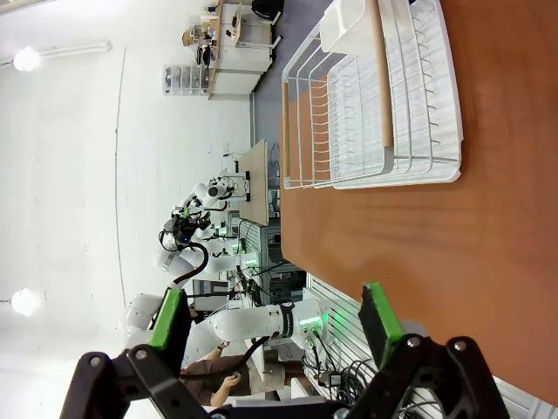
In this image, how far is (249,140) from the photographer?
6095 mm

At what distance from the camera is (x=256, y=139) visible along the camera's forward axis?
5921 mm

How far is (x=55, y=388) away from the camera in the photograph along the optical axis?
13.670ft

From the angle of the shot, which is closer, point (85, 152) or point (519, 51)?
point (519, 51)

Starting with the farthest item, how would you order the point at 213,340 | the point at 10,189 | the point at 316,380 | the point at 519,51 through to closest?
the point at 10,189 > the point at 316,380 > the point at 213,340 > the point at 519,51

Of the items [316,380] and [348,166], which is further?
[316,380]

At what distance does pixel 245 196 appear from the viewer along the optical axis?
272.9 cm

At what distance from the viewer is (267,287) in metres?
2.206

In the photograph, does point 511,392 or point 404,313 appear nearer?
point 511,392

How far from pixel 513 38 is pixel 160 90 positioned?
6049 mm

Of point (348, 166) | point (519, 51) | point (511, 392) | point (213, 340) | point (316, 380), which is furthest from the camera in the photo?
point (316, 380)

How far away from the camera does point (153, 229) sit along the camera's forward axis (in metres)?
5.362

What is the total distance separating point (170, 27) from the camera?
4.716m

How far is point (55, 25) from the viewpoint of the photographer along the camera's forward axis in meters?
3.865

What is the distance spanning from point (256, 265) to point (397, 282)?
1.713 m

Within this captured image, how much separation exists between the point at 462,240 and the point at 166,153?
566.7 cm

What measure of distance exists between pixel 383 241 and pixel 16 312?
21.385ft

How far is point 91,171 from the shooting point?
16.029ft

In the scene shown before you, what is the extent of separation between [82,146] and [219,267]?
4354 mm

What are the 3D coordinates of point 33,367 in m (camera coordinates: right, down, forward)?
(-4.768, 2.925, 4.259)

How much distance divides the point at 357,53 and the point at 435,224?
1.091 feet

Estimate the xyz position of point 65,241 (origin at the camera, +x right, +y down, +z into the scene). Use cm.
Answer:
(-378.4, 44.9, 469.7)

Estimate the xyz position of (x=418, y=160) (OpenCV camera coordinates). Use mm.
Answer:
(236, -94, 494)
